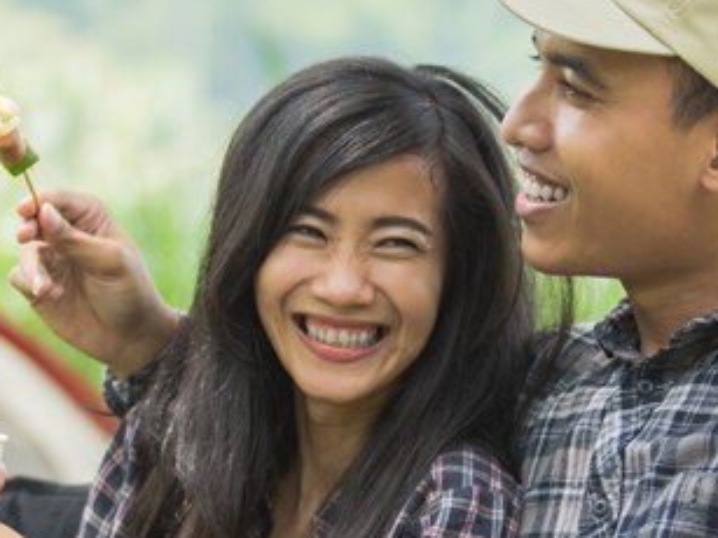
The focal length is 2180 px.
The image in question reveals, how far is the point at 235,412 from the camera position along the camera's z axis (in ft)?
8.09

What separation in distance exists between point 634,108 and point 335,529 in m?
0.58

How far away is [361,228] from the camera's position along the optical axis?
2323mm

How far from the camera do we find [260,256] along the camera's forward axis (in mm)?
2383

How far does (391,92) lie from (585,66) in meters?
0.33

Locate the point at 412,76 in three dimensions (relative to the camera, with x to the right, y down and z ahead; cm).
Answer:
(6, -22, 245)

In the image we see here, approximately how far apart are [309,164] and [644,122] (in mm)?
403

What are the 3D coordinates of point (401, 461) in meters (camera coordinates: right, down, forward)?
(0.04, 0.21, 2.32)

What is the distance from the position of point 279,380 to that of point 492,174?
1.12ft

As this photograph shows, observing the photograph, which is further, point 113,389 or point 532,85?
point 113,389

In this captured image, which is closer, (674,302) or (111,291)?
(674,302)

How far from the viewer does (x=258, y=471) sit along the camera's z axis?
2.46 meters

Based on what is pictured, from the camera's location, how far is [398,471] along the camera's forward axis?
232cm

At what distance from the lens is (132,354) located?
104 inches

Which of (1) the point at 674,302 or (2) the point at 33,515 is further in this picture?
(2) the point at 33,515

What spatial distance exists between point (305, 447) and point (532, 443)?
0.31 metres

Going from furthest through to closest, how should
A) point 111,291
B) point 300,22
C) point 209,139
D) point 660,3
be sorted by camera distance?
point 300,22 → point 209,139 → point 111,291 → point 660,3

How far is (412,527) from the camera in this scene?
88.6 inches

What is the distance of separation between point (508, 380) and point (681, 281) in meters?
0.29

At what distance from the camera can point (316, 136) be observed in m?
2.34

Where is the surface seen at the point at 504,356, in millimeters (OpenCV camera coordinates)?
(160, 97, 2405)

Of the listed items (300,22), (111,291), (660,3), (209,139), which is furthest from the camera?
(300,22)

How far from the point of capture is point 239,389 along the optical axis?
97.3 inches
